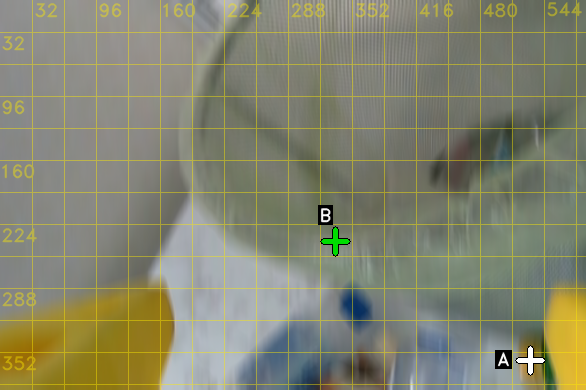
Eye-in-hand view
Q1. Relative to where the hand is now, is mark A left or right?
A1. right

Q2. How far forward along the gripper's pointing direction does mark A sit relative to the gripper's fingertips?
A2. roughly 15.7 cm

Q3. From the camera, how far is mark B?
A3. roughly 16.4 cm

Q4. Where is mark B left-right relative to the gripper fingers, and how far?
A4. 0.9 cm to the left

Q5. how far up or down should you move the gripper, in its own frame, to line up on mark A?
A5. 20.9 cm down

